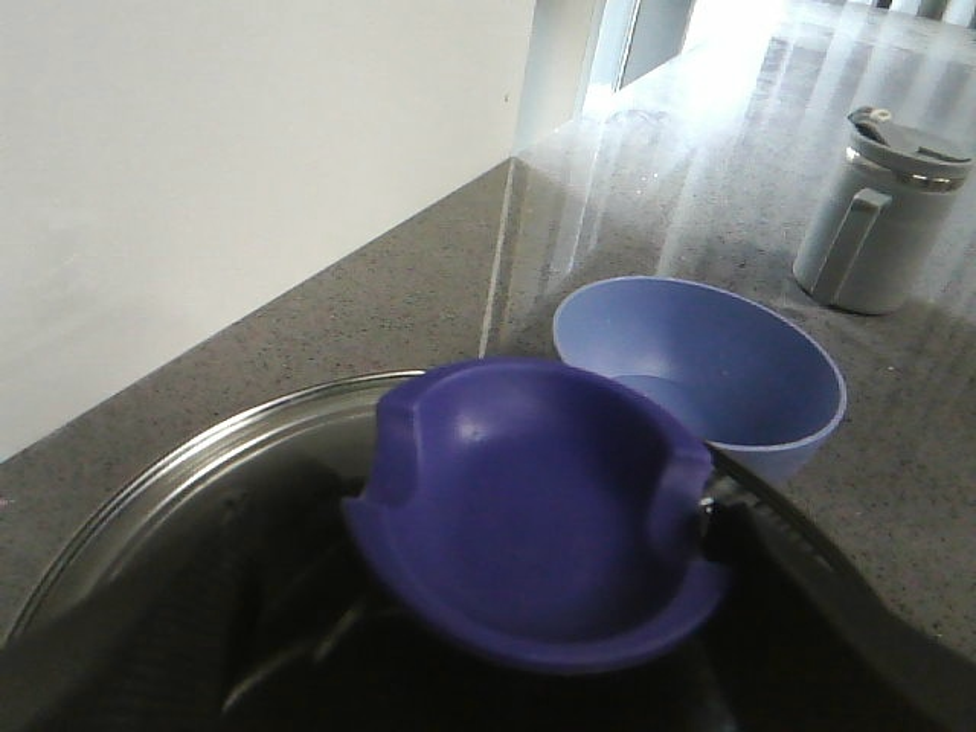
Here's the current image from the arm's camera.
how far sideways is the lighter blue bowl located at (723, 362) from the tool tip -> Right by 14.4 cm
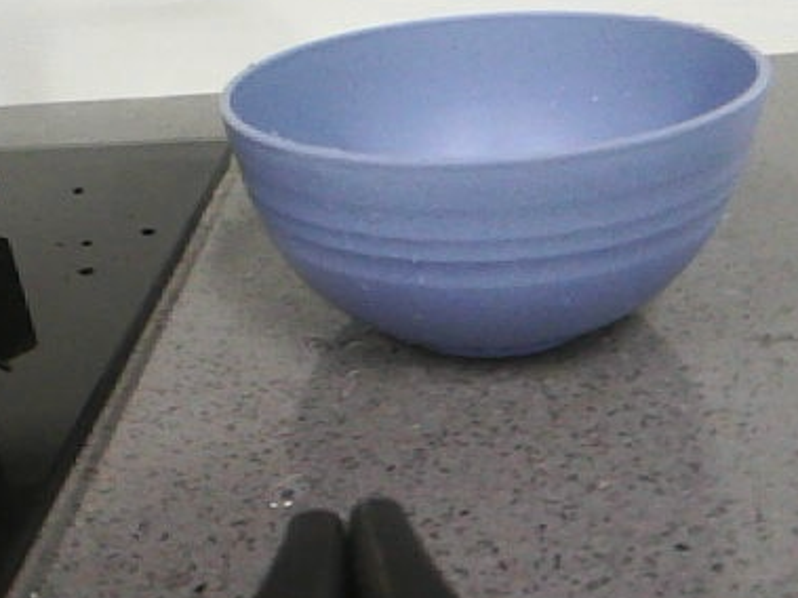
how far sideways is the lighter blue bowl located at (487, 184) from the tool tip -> Right by 3.1 cm
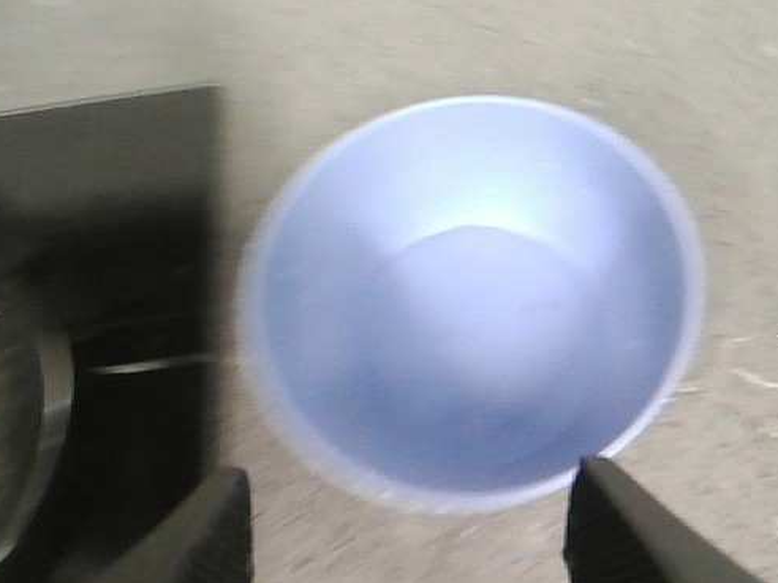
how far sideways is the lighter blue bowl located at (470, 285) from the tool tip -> Right by 2.5 cm
